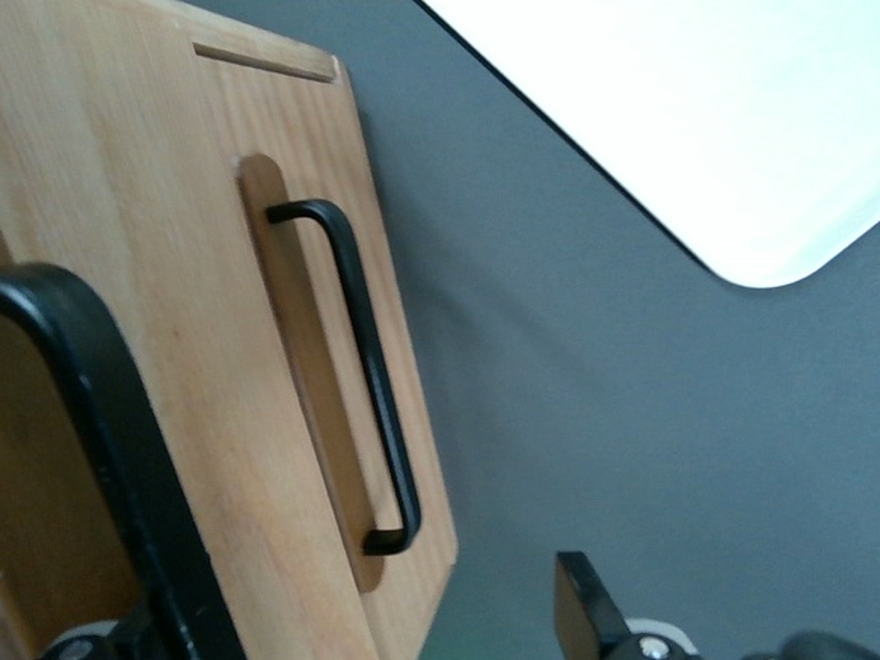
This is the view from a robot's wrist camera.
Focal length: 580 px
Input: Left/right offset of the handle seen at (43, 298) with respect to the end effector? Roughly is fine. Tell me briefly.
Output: Close to 2in to the left.
